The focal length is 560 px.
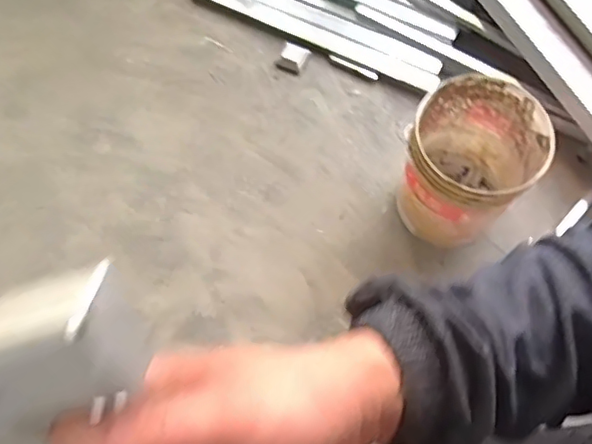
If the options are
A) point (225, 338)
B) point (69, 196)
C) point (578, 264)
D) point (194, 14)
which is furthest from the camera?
point (194, 14)

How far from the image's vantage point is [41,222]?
1566 millimetres

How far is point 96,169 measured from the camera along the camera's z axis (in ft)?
5.215

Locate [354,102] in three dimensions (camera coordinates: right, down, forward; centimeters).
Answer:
(16.9, -34.5, 162.5)

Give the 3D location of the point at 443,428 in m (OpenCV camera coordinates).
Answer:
(0.071, 0.099, 0.269)

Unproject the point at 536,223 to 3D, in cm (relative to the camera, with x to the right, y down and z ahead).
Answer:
(62.7, 0.4, 145.8)

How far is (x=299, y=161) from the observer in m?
1.588

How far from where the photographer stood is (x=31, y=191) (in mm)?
1601

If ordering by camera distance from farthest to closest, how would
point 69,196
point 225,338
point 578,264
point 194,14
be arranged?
point 194,14 > point 69,196 > point 225,338 > point 578,264

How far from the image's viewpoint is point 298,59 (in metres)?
1.653

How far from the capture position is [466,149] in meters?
1.477

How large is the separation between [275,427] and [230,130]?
56.76 inches

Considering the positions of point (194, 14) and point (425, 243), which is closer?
point (425, 243)

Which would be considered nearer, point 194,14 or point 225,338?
point 225,338

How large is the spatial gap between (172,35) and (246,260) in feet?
2.534

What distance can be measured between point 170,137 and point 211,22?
1.379ft

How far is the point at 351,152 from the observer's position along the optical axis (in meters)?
1.578

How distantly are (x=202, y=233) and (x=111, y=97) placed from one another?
0.529 m

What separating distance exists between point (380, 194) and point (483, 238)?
29.4 cm

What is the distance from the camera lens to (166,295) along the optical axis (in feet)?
4.556

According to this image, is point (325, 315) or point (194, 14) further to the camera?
point (194, 14)

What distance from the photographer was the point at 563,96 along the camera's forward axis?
4.886 ft

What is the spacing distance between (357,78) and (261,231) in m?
0.551
